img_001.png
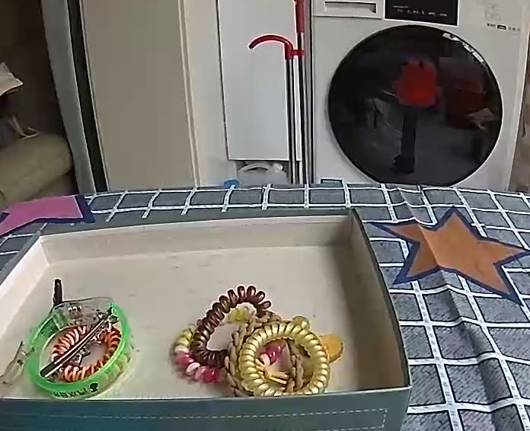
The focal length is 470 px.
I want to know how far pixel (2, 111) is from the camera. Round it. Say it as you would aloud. one hundred fifteen centimetres
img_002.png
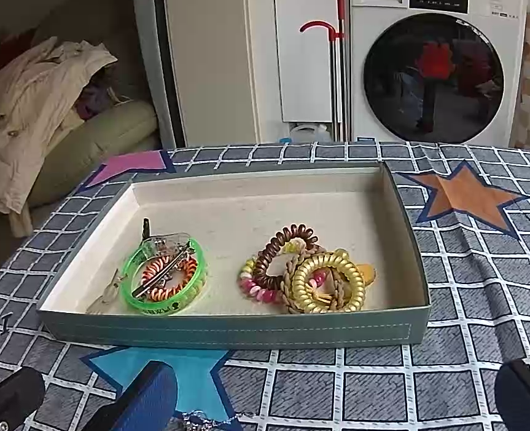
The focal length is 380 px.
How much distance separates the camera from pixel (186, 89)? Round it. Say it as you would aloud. one hundred fifteen centimetres
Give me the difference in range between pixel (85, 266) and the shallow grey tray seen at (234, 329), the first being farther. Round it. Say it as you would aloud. ten centimetres
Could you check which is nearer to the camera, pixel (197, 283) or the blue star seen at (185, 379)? the blue star seen at (185, 379)
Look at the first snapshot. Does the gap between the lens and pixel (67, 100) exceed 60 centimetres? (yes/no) yes
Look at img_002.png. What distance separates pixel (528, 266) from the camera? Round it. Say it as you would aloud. twenty-six centimetres
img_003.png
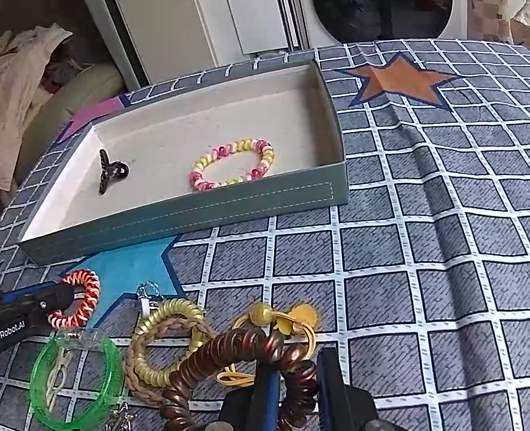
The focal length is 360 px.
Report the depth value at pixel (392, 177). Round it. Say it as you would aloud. twenty-six centimetres
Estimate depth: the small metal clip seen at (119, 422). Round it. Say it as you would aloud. seventeen centimetres
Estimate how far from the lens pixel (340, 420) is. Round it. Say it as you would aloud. seven centimetres
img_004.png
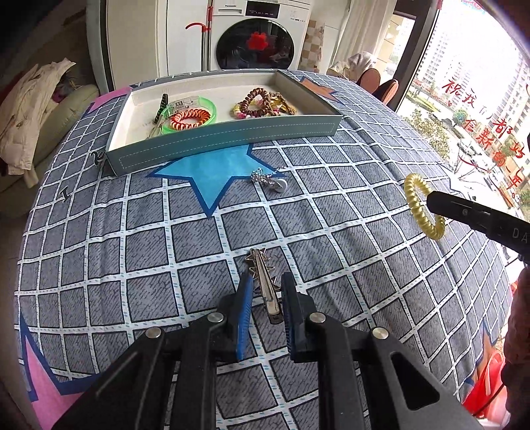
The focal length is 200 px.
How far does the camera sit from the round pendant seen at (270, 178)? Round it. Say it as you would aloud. nineteen centimetres
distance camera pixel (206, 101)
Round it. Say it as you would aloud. twenty-two centimetres
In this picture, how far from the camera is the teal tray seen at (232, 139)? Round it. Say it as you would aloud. twenty-one centimetres
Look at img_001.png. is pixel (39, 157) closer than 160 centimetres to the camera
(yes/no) yes
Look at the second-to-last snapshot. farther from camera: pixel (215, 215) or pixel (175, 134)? pixel (175, 134)
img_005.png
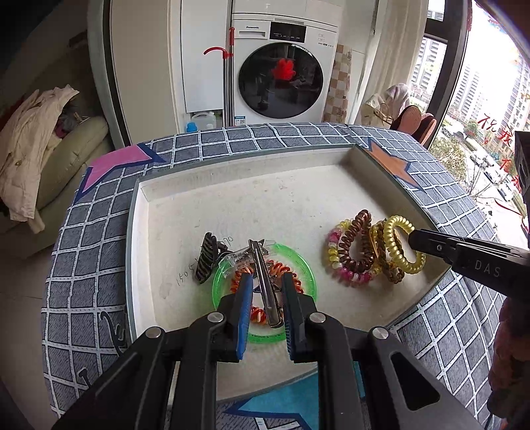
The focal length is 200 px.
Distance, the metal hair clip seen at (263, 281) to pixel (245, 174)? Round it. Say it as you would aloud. fifteen centimetres
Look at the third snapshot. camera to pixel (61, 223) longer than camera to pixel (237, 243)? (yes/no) yes
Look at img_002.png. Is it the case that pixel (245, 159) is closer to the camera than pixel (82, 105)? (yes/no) yes
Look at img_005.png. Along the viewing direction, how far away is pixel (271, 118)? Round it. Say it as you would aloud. one hundred thirteen centimetres
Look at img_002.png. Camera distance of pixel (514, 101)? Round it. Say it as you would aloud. one hundred nine centimetres
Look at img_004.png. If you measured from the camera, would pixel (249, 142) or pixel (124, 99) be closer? pixel (249, 142)
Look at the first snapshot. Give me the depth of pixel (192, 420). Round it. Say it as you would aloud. twenty-one centimetres
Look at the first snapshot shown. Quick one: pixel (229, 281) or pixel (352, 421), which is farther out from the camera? pixel (229, 281)
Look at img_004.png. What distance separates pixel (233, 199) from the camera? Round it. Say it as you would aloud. eighteen centimetres
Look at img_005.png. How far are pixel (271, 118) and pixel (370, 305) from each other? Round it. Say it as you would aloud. one hundred twenty-two centimetres
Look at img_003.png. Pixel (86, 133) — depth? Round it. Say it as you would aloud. forty-two centimetres
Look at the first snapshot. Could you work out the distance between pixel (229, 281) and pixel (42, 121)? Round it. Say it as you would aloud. one hundred sixteen centimetres
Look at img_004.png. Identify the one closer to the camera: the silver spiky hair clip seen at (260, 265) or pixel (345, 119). the silver spiky hair clip seen at (260, 265)
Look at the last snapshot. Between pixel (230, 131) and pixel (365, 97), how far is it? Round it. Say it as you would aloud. one hundred eleven centimetres
